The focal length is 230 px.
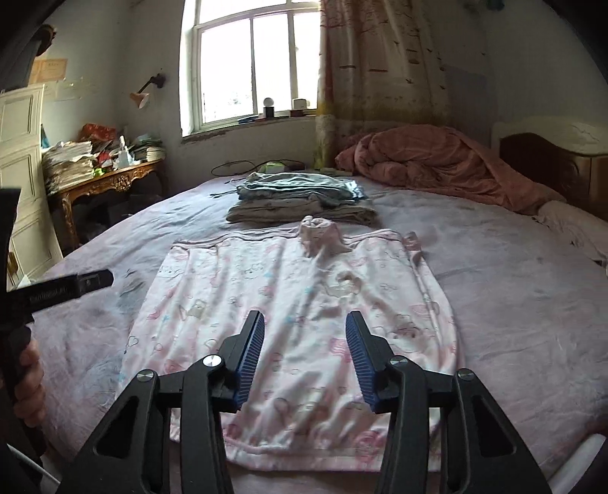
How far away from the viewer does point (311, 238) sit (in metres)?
0.37

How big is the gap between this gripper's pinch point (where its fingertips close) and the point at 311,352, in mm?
73

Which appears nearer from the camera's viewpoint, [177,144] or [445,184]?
[445,184]

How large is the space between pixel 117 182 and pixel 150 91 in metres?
0.85

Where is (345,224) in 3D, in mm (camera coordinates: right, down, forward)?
(92, -70, 504)

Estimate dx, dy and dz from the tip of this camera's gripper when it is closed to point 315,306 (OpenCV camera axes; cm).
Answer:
(1.1, 1.7, 11.4)

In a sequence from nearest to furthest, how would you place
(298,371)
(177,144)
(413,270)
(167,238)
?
(298,371)
(413,270)
(167,238)
(177,144)

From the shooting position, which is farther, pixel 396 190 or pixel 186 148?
pixel 186 148

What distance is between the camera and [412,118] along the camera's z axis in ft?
3.62

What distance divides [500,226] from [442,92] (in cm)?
109.3

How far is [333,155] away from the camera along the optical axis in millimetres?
1186

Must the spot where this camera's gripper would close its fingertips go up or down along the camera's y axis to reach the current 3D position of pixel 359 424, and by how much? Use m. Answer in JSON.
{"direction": "down", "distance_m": 0.070}

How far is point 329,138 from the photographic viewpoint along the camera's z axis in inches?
45.40

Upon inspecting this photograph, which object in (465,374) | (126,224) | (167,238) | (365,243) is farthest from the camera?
(126,224)

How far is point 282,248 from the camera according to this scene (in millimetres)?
384

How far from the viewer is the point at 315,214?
0.53 metres

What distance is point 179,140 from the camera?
133.3 centimetres

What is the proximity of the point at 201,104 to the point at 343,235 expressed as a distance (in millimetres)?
1663

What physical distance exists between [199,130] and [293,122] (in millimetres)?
766

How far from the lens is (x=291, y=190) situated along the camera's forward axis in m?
0.54

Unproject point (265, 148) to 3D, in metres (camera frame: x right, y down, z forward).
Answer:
(-0.237, -0.665, 1.326)

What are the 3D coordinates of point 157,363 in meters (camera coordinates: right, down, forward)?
(-0.131, 0.096, 0.162)

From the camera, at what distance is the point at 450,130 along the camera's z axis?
890 millimetres

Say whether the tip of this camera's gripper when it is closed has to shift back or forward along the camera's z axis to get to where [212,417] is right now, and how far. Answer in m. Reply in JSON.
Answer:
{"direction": "back", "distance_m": 0.079}

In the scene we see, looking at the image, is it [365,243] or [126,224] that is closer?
[365,243]

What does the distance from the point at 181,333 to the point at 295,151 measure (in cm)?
132.1

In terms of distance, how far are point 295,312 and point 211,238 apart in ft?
1.01
